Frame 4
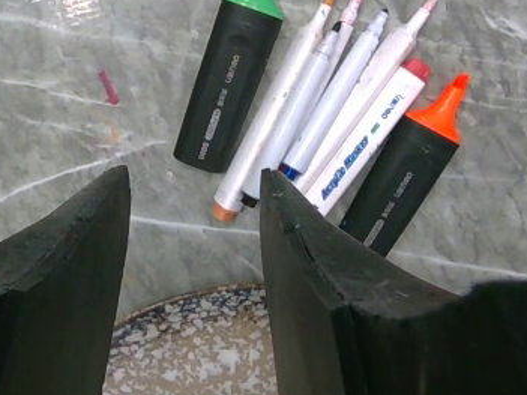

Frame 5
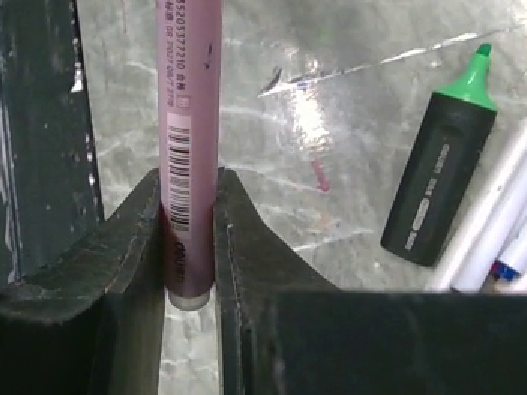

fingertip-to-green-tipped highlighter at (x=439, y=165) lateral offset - 10 cm to the right
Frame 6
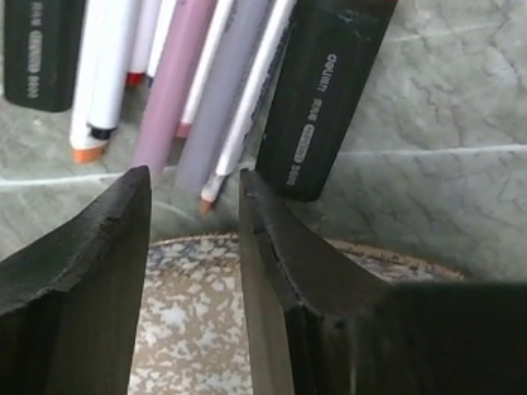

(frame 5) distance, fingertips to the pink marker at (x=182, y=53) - 6 cm
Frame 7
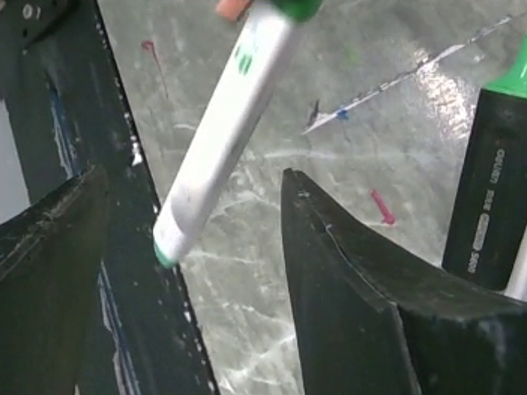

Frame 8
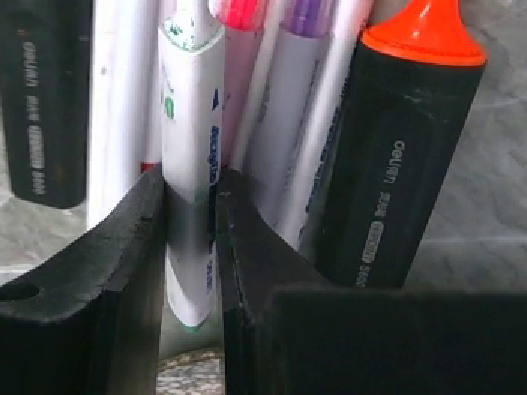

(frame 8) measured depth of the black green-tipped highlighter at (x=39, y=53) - 15 cm
